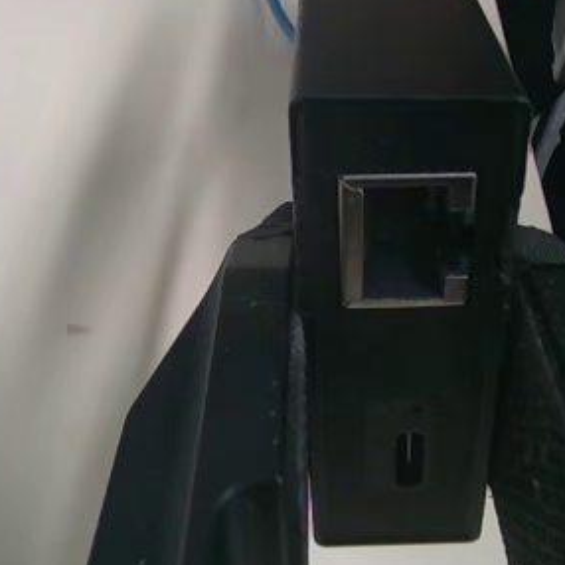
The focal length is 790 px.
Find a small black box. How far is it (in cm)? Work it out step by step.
Position in the image: (409, 111)
Endpoints: (297, 243), (506, 243)
Apparent size = 506 − 297 = 209 px
Physical size ≈ 1.9 cm
Depth = focal length × physical size ÷ apparent size = 790 × 1.9 ÷ 209 = 7.2 cm
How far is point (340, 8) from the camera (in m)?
0.086
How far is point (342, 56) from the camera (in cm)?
7.5
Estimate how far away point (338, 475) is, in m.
0.083
